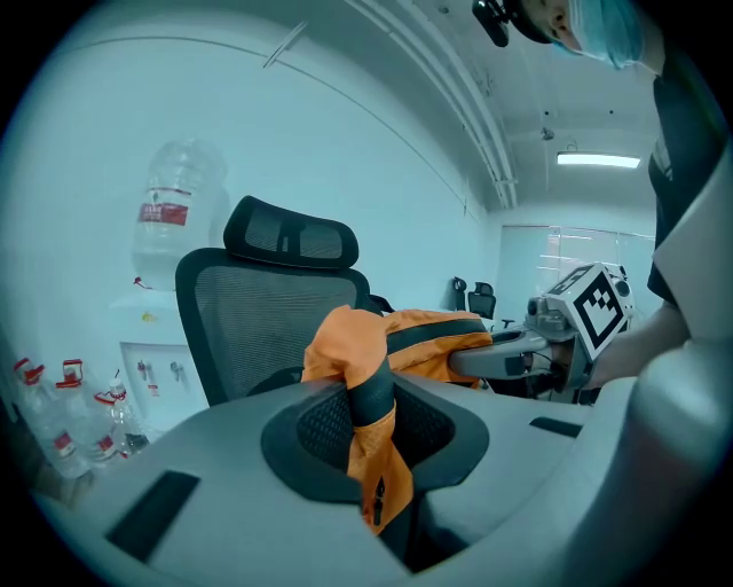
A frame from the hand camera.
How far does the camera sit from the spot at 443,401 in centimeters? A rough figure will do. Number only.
7
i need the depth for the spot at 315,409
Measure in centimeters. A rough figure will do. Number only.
7
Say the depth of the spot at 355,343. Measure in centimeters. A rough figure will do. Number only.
10
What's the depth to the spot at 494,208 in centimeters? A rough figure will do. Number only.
279
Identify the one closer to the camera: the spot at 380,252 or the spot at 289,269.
spot at 289,269
